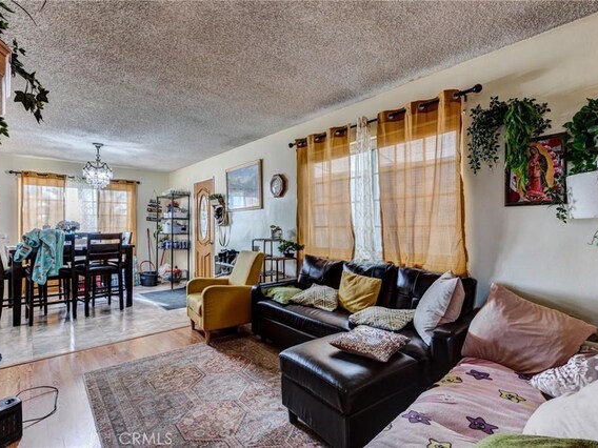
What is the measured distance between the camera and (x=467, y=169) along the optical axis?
247 cm

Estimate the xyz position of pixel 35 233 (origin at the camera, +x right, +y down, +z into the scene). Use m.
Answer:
(-3.09, 0.12, 3.78)

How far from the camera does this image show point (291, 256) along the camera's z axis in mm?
3877

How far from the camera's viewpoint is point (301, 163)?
3.79 meters

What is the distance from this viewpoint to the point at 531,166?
2.12 metres

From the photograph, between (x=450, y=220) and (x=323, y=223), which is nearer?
(x=450, y=220)

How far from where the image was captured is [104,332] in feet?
11.7

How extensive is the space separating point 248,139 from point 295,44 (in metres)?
2.54

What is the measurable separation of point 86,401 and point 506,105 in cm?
356

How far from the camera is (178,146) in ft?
16.0

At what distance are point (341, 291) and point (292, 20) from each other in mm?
2137

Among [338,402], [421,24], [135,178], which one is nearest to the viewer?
[338,402]

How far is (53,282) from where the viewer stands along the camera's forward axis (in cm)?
569

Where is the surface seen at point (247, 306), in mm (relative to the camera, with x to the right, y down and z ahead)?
(-544, 884, 3406)

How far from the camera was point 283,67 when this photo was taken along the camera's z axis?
2.46 m

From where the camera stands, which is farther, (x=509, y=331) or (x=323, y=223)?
(x=323, y=223)

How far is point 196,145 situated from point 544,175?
4331mm

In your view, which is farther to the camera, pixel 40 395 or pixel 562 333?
pixel 40 395

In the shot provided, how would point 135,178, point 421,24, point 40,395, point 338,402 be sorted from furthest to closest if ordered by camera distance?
point 135,178 → point 40,395 → point 421,24 → point 338,402

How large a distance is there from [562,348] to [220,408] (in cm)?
201

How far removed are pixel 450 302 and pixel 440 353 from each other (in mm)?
356

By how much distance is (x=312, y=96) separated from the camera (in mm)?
3041

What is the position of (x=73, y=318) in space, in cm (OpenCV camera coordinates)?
(-287, 120, 409)
